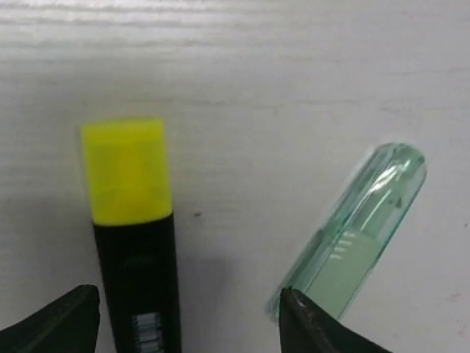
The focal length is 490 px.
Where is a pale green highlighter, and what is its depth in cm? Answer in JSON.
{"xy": [355, 232], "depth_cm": 18.6}
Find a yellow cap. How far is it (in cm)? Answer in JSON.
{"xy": [128, 174], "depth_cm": 15.3}
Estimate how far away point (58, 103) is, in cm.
15.6
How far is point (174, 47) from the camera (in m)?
0.157
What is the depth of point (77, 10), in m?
0.148
